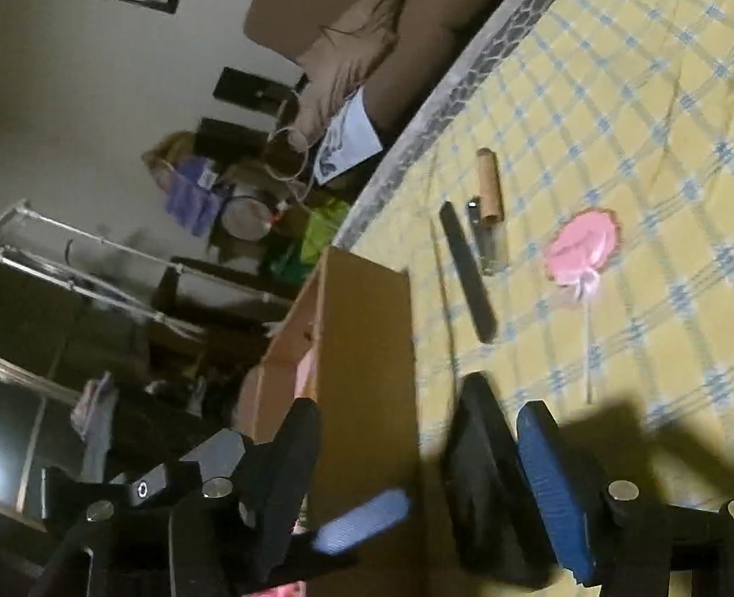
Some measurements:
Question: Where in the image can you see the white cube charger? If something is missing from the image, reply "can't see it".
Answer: can't see it

